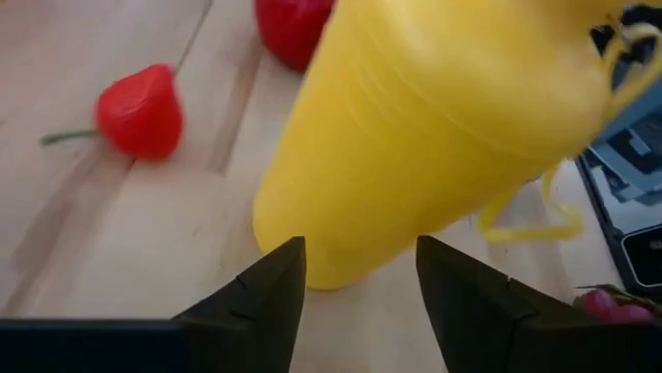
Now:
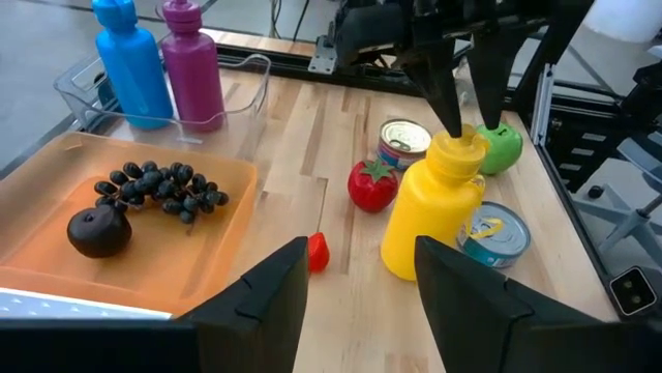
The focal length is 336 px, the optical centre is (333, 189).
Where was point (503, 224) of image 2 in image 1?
hidden
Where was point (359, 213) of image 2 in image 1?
[269, 65]
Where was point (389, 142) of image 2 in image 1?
out of view
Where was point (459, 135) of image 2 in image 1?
moved
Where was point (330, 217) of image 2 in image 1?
[209, 57]
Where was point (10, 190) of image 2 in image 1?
out of view
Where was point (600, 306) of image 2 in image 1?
[601, 266]
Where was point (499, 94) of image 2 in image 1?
moved
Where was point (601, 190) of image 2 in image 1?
hidden
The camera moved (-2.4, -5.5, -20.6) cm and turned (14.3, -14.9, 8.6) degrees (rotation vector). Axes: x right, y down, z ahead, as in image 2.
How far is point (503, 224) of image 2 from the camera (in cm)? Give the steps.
Same point in image 1: hidden, so can't triangulate
Estimated depth ≈ 42.8 cm
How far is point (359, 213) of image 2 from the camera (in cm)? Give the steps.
Same point in image 1: (269, 65)
Lens distortion: small
With the camera's turn undone = (269, 65) rotated by (-14.3, 14.9, -8.6) degrees = (348, 159)
Parallax in y = 159 - 213 = -54 px
Pixels from centre = 159 - 189 = -30 px
Depth = (focal length * move down - pixels from centre * move ahead) / parallax = (336 * (-5.5) - (-30) * (-20.6)) / (-54) = (-1848 - 618) / (-54) = -2466 / (-54) = 45.7 cm
